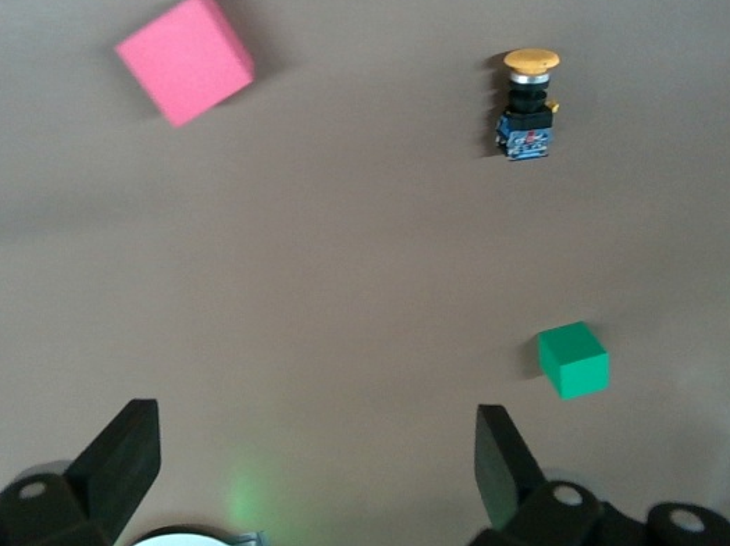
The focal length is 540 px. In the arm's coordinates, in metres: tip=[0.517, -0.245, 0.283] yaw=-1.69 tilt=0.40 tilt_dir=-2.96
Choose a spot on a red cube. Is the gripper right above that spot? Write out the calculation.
Red cube: at (184, 56)
Spot straight below the gripper: (290, 143)
Offset right in the image ≈ -0.062 m
Offset up in the image ≈ 0.078 m
Image right, in the arm's axes = (cos(yaw), sin(yaw)) = (cos(-1.69), sin(-1.69)) = (-0.119, -0.993)
Image up, in the arm's axes = (-sin(yaw), cos(yaw)) = (0.993, -0.119)
Move = offset right × image right + offset up × image up = -0.062 × (-0.119, -0.993) + 0.078 × (0.993, -0.119) = (0.085, 0.052) m
Target = tip + move = (0.517, -0.245) + (0.085, 0.052) = (0.602, -0.193) m
Length of the move = √(0.085² + 0.052²) = 0.100 m
Lined up (within 0.02 m)? 0.100 ≥ 0.02, so no
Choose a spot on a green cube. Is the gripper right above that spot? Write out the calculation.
Green cube: at (572, 359)
Spot straight below the gripper: (290, 143)
Offset right in the image ≈ 0.254 m
Offset up in the image ≈ -0.221 m
Image right, in the arm's axes = (cos(yaw), sin(yaw)) = (cos(-1.69), sin(-1.69)) = (-0.119, -0.993)
Image up, in the arm's axes = (-sin(yaw), cos(yaw)) = (0.993, -0.119)
Move = offset right × image right + offset up × image up = 0.254 × (-0.119, -0.993) + (-0.221) × (0.993, -0.119) = (-0.250, -0.226) m
Target = tip + move = (0.517, -0.245) + (-0.250, -0.226) = (0.267, -0.471) m
Length of the move = √((-0.250)² + (-0.226)²) = 0.337 m
Lined up (within 0.02 m)? 0.337 ≥ 0.02, so no
